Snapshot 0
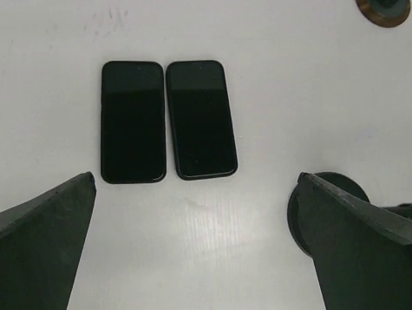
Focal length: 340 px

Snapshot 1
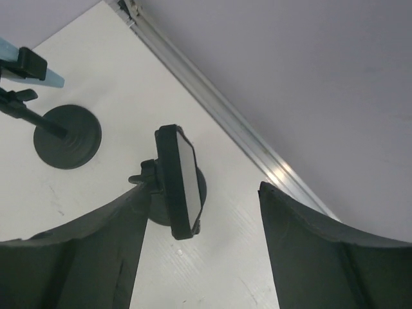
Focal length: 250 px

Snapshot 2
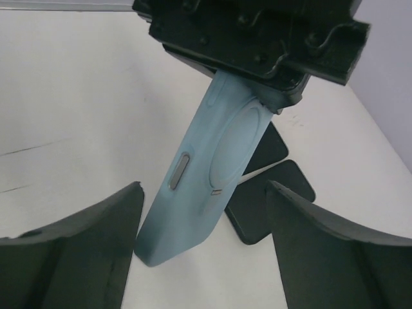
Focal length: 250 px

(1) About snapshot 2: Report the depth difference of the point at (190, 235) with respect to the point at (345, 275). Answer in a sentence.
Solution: It's 0.072 m deeper.
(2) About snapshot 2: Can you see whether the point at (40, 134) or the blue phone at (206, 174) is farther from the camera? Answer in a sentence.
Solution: The farther one is the point at (40, 134).
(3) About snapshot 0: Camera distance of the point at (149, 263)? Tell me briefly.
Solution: Looks like 0.387 m.
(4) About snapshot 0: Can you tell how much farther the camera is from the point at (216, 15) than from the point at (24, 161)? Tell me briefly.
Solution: 0.080 m more distance.
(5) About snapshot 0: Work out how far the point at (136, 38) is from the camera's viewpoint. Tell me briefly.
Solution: Close to 0.433 m.
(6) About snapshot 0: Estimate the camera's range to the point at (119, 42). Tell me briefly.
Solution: About 0.427 m.
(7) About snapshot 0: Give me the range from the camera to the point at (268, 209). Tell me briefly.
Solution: Approximately 0.425 m.
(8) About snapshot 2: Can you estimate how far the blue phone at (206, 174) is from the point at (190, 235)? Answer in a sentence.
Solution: I'd say 0.038 m.
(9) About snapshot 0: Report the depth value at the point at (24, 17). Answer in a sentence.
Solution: That's 0.410 m.
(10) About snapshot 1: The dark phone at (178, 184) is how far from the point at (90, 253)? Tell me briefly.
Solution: About 0.093 m apart.
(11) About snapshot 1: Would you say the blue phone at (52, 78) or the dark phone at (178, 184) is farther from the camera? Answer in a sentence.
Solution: It's the blue phone.
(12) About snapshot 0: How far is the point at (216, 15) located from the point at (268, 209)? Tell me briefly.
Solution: 0.269 m or so.
